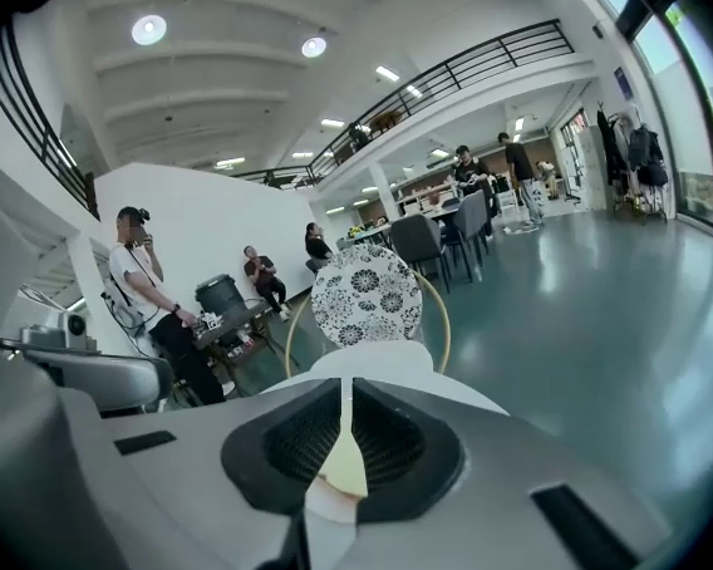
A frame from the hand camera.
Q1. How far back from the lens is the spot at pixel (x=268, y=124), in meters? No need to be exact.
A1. around 4.31m

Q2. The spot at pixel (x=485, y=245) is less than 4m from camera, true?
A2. yes

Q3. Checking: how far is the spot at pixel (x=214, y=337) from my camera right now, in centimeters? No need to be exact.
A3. around 103cm

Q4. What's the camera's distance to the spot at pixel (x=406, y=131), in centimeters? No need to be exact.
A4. around 336cm

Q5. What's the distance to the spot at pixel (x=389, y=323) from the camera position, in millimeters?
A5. around 639mm

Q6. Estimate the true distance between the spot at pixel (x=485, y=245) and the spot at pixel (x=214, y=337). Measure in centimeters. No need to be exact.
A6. around 289cm

